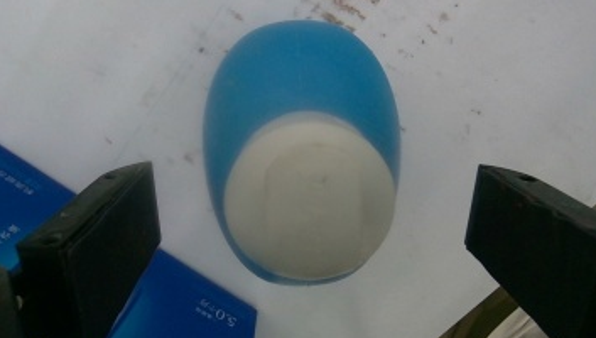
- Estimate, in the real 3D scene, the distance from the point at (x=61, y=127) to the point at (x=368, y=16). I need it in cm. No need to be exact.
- It's about 23 cm.
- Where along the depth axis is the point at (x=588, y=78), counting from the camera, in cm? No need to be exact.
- Somewhere near 26 cm.
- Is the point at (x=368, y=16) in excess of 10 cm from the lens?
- yes
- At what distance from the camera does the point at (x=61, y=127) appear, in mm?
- The depth is 250 mm.
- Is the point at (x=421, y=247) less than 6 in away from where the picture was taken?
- no
